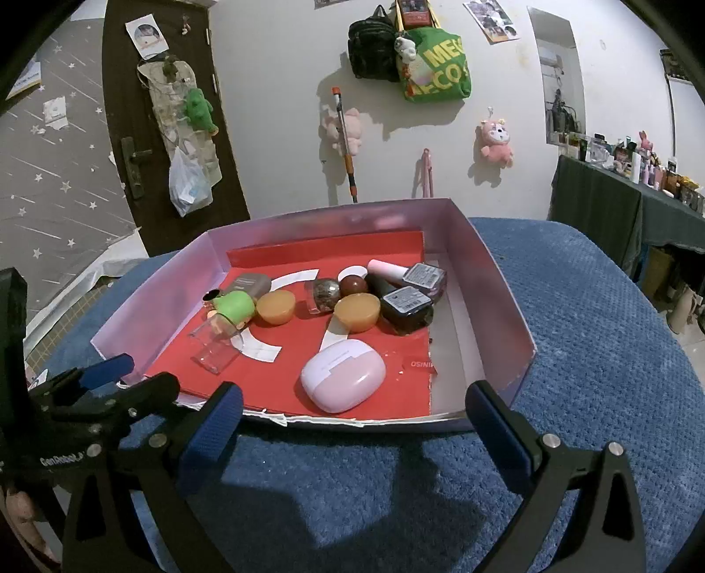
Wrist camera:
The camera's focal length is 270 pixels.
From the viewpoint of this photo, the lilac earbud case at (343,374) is 15.6 centimeters away.
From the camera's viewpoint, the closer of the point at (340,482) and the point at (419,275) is the point at (340,482).
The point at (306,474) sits 13.2 centimeters from the camera.
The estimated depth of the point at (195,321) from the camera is 27.0 centimeters.
